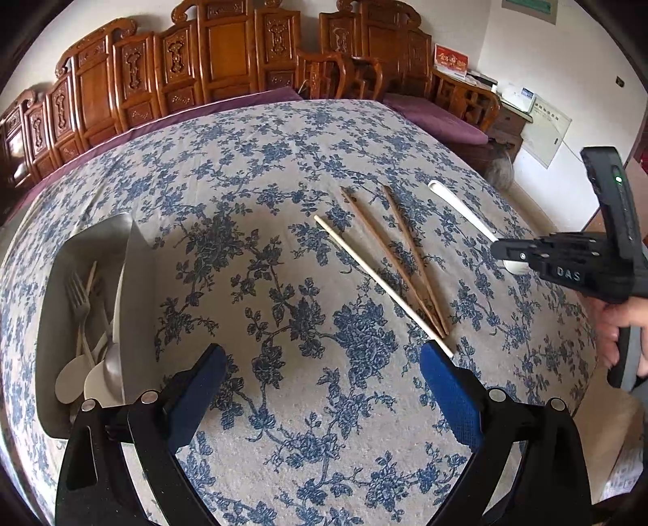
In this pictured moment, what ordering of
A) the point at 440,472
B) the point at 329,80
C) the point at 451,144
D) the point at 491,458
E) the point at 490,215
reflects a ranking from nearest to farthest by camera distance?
the point at 491,458
the point at 440,472
the point at 490,215
the point at 329,80
the point at 451,144

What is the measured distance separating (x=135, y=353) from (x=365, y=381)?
0.171 meters

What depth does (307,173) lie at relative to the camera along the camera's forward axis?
1.047 ft

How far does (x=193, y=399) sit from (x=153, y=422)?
2.3cm

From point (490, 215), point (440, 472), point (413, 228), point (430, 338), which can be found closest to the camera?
point (440, 472)

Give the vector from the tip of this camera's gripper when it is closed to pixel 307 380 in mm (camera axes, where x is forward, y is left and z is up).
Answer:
(41, 12, -42)

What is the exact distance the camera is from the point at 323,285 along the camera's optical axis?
0.220 metres

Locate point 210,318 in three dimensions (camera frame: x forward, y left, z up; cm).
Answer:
(19.3, 9.5, -3.6)

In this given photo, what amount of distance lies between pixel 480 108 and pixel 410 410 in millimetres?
1400

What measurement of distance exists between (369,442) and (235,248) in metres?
0.209

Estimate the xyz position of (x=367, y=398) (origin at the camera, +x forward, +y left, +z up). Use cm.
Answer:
(16.6, -3.2, -9.1)

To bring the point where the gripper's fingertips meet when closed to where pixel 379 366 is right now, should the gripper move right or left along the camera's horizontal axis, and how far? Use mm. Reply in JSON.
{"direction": "right", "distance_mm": 44}

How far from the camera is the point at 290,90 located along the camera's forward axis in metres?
0.906

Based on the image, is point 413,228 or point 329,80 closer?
point 413,228

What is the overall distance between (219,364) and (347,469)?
11.8 centimetres

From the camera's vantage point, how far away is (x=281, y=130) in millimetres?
402

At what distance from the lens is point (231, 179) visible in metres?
0.304

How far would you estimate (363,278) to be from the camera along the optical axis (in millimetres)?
228

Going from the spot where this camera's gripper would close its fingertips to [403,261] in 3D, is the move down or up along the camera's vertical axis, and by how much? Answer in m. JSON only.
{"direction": "up", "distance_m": 0.048}

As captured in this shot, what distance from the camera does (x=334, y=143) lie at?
38.1 cm

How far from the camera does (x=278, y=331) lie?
0.192 meters

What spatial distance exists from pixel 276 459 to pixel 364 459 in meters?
0.061

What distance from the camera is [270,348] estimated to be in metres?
0.184

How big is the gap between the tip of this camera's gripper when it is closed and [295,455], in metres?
0.092

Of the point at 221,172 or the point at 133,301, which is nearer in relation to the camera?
the point at 133,301

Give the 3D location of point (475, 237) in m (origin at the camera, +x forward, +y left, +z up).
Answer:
(0.276, -0.195, 0.049)

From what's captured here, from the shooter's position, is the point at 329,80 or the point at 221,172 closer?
the point at 221,172
